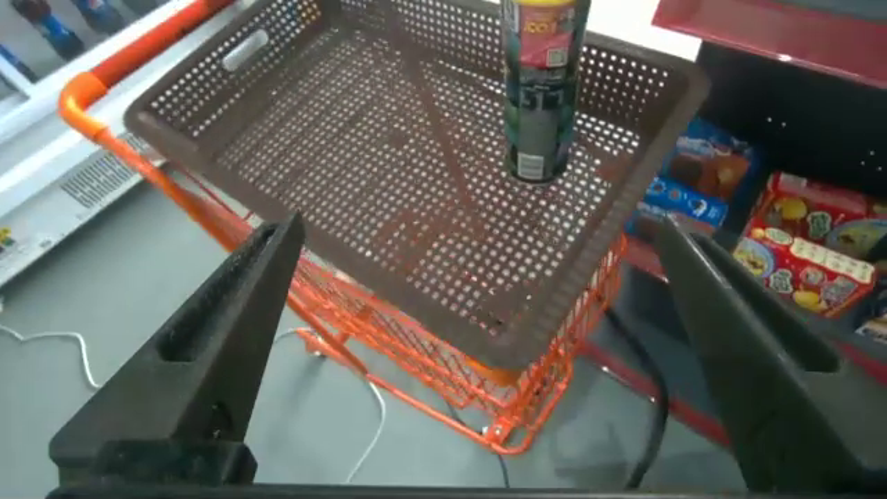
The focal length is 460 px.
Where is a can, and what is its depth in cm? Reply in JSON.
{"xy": [541, 83], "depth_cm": 37.2}
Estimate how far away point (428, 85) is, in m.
0.577
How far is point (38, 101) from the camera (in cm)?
130.4
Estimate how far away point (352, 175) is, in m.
0.535
